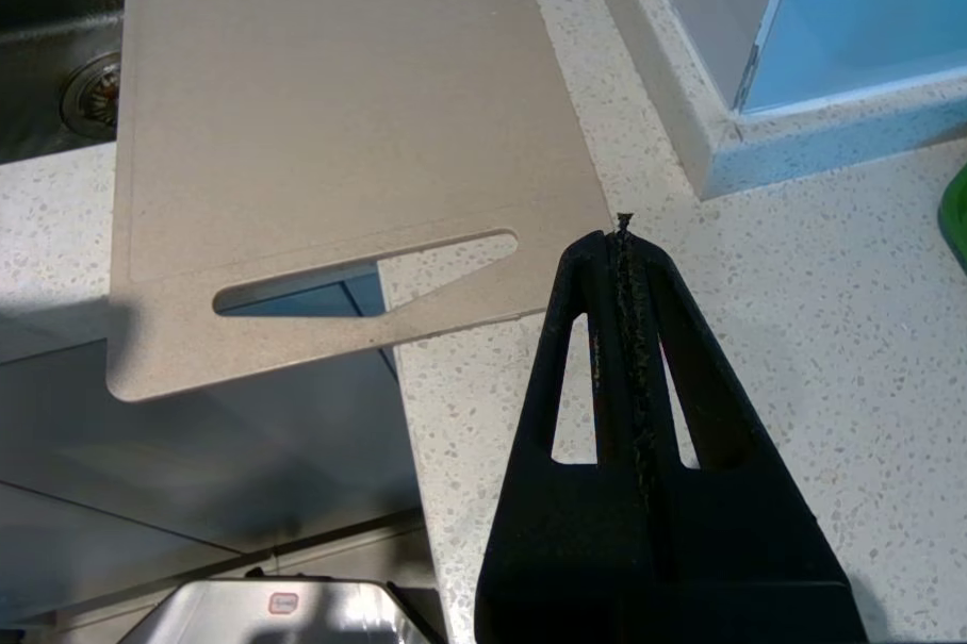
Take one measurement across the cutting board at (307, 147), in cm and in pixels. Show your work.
Real size ~ 26.4 cm
Edges: (117, 147), (586, 147)
Apparent size = 586 - 117 = 469 px
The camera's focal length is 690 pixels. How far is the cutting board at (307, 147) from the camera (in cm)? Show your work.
Depth = focal length * real size / apparent size = 690 * 26.4 / 469 = 38.8 cm
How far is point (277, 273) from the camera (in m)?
0.348
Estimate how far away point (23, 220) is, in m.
0.368
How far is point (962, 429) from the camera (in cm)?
30.8
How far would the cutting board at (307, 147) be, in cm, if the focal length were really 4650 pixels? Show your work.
Depth = focal length * real size / apparent size = 4650 * 26.4 / 469 = 261.7 cm
